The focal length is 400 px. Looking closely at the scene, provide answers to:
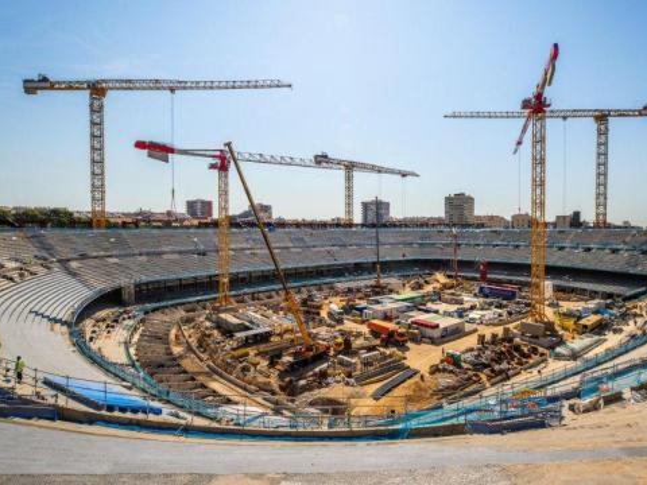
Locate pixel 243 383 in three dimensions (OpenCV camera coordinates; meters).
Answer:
(-4.95, 8.87, 25.68)

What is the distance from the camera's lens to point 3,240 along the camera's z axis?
42660mm

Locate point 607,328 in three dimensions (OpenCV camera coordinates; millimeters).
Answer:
(26197, 7920, 34902)

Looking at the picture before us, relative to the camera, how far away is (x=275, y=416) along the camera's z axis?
15.9m

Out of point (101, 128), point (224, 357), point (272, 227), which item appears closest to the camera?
point (224, 357)

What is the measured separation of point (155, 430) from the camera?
43.1 ft

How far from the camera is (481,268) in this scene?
5755 cm

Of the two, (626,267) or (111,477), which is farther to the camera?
(626,267)

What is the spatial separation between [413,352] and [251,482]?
980 inches

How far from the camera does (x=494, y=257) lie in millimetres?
66412

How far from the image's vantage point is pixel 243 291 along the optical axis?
51.1 meters

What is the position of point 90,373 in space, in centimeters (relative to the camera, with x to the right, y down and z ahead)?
(-1086, 620, 1985)

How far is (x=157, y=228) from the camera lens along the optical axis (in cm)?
6198

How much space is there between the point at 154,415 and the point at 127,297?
107 ft

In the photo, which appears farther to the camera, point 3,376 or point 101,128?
point 101,128

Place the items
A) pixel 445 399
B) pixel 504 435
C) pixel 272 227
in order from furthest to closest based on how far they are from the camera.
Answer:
1. pixel 272 227
2. pixel 445 399
3. pixel 504 435

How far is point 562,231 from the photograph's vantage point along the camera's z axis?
6680 centimetres

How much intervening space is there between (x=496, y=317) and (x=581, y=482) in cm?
3513

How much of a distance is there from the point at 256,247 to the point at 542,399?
5253 centimetres

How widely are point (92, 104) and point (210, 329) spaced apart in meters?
45.5

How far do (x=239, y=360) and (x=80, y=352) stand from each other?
1000 centimetres

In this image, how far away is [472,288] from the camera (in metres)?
56.8

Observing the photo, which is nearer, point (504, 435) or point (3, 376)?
point (504, 435)
